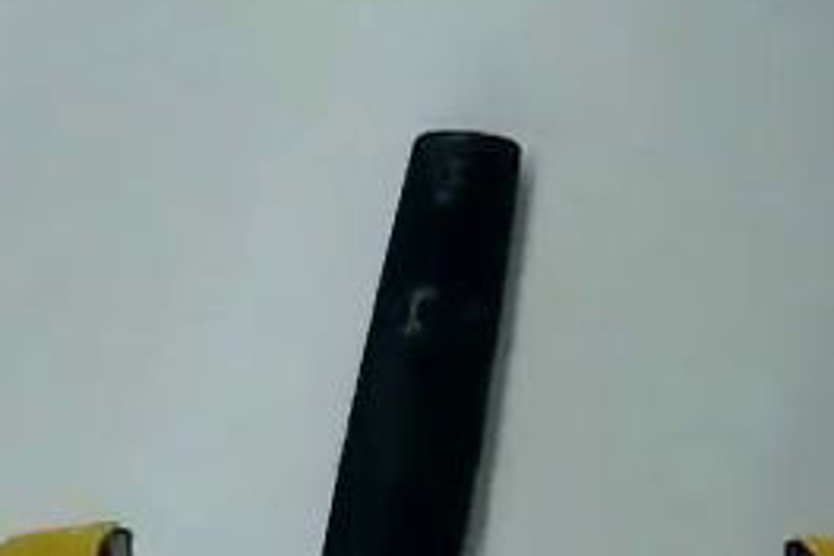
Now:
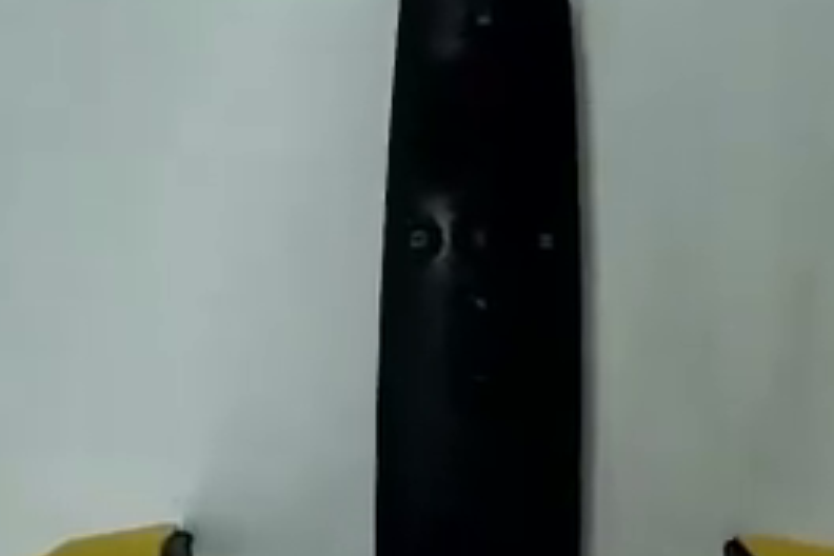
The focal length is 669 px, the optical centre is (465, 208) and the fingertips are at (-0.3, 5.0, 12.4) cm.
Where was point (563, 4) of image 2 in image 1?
[514, 175]
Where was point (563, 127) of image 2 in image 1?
[500, 247]
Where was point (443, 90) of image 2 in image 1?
[429, 225]
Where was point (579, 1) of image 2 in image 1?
[530, 171]
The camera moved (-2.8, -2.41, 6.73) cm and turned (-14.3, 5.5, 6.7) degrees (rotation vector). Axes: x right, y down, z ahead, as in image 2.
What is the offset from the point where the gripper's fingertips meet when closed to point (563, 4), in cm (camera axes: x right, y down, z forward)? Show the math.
Same point in image 1: (514, 175)
Lens distortion: small
Without the rotation = (514, 175) rotated by (14.3, -5.5, -6.7) degrees = (436, 0)
Disparity in x = 436 − 563 = -127 px
Pixels from centre = 436 − 465 = -29 px
Depth = (focal length × move right − pixels from centre × move ahead) / disparity = (669 × (-2.8) − (-29) × 6.73) / (-127) = (-1873.2 − (-195.17)) / (-127) = -1678.03 / (-127) = 13.2 cm
Right of the camera ≈ 2.0 cm
Down from the camera ≈ -4.2 cm
From the fingertips = (right, down, depth) − fingertips = (2.0, -4.2, 13.2) − (-0.3, 5.0, 12.4) = (2.3, -9.2, 0.8) cm
Would closing now pinch that exact spot? no
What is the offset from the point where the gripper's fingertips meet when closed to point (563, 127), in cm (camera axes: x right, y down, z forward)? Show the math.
Same point in image 1: (500, 247)
Lens distortion: small
Without the rotation = (500, 247) rotated by (14.3, -5.5, -6.7) degrees = (430, 78)
Disparity in x = 430 − 563 = -133 px
Pixels from centre = 430 − 465 = -35 px
Depth = (focal length × move right − pixels from centre × move ahead) / disparity = (669 × (-2.8) − (-35) × 6.73) / (-133) = (-1873.2 − (-235.55)) / (-133) = -1637.65 / (-133) = 12.3 cm
Right of the camera = (x − centre x) × depth / focal length = (563 − 465) × 12.3 / 669 = 1.8 cm
Down from the camera = (y − centre y) × depth / focal length = (127 − 208) × 12.3 / 669 = -1.5 cm
From the fingertips = (right, down, depth) − fingertips = (1.8, -1.5, 12.3) − (-0.3, 5.0, 12.4) = (2.1, -6.5, -0.1) cm
Would closing now pinch that exact spot? no
